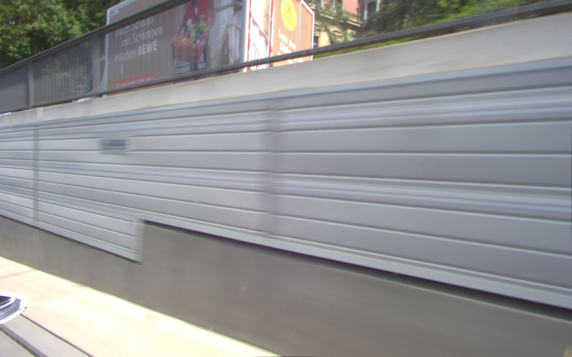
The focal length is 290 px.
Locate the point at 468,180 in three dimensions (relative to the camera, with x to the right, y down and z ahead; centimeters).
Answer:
(110, -2, 176)

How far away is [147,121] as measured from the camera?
11.2 feet

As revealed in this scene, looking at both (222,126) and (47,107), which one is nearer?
(222,126)

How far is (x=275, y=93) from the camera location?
2.51 m

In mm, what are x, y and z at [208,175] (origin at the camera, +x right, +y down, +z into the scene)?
(-762, -80, 2883)

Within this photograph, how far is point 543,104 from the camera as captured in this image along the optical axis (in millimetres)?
1574

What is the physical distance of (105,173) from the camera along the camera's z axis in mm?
3914

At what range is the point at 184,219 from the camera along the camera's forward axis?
3.09 metres

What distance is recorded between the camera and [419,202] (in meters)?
1.88

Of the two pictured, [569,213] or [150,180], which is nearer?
[569,213]

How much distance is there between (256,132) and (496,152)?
1741 mm

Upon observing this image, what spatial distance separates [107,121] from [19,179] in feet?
10.6

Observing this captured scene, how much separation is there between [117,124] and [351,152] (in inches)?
123

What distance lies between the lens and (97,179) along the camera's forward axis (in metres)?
4.03

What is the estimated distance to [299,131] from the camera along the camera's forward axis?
2.34 meters

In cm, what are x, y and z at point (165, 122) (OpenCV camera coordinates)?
(-133, -66, 322)

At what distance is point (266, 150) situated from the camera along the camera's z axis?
8.23 ft

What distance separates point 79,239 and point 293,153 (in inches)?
152

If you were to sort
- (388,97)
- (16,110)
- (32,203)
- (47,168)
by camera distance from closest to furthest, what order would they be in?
(388,97) < (47,168) < (32,203) < (16,110)

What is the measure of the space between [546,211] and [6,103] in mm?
9253

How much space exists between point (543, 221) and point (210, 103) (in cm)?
264

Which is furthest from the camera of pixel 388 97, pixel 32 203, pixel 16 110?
pixel 16 110

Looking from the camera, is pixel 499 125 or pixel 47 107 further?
pixel 47 107
